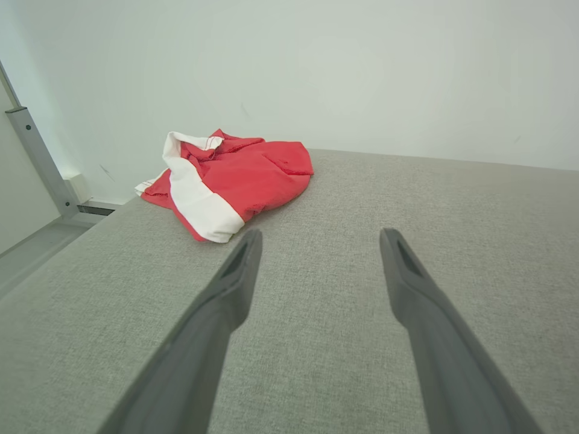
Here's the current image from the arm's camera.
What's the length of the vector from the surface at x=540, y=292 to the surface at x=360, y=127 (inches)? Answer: Around 19.5 in, point to point.
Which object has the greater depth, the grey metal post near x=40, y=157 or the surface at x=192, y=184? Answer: My answer is the grey metal post near x=40, y=157.
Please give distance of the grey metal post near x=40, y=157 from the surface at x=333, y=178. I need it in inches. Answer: I'd say 32.5 in.
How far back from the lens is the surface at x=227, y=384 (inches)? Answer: 7.2 in or so.
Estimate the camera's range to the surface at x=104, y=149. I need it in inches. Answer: Looks like 33.8 in.
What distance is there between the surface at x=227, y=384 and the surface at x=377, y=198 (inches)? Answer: I'd say 9.3 in.
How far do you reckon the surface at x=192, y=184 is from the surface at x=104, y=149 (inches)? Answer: Estimated: 26.8 in.
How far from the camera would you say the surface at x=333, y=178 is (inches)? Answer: It's 14.9 in away.
